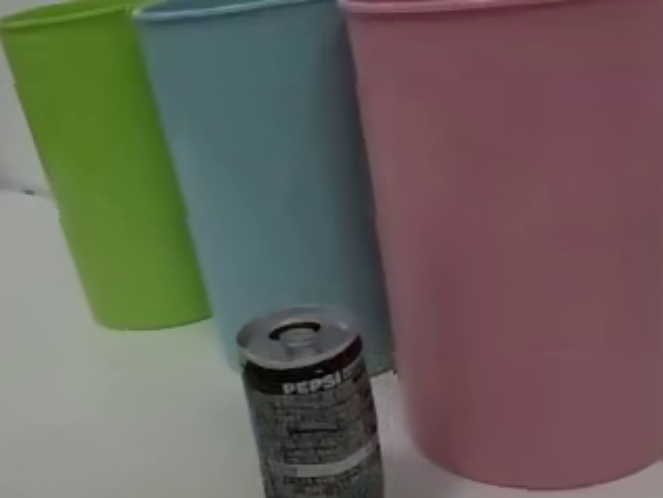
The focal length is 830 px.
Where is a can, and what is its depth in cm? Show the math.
Pixel: (314, 429)
Endpoints: (256, 443), (375, 420)
Size in pixels = √((375 − 256)² + (443 − 420)²) = 121 px
Actual size ≈ 5.2 cm
Distance = focal length × actual size ÷ size in pixels = 830 × 5.2 ÷ 121 = 35.7 cm
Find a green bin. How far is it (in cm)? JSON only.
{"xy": [109, 155], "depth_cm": 54.8}
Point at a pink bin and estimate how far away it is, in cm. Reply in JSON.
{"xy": [549, 216], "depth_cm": 32.8}
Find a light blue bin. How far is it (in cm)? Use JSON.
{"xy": [266, 155], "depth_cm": 43.6}
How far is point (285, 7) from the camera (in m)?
0.399
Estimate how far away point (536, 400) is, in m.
0.372
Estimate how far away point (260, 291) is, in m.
0.484
